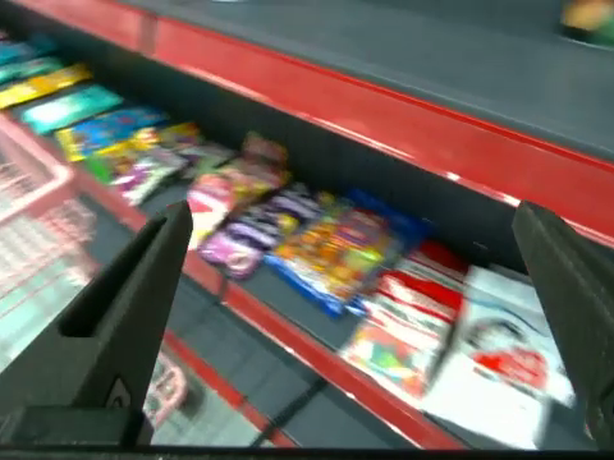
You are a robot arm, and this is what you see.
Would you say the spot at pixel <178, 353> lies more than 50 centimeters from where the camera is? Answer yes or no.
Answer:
yes
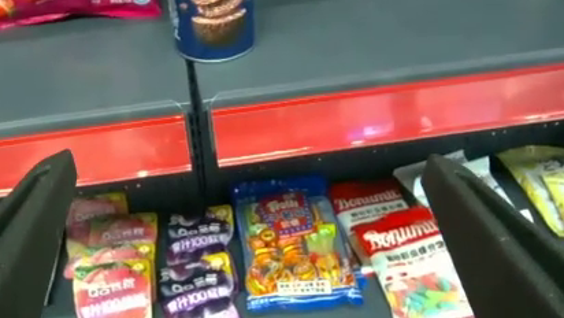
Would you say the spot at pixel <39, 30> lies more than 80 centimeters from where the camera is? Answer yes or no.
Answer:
no
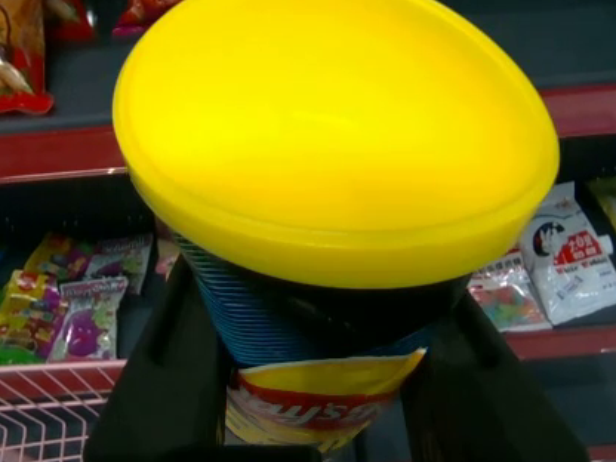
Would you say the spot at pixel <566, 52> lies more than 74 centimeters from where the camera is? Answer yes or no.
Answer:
no
